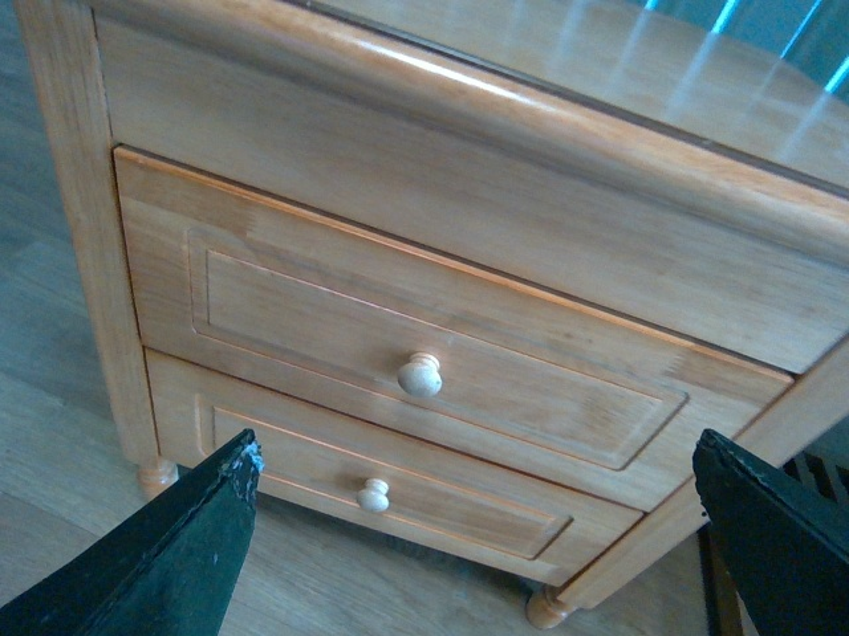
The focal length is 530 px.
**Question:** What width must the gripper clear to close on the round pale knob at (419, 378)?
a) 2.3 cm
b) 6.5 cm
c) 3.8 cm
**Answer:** a

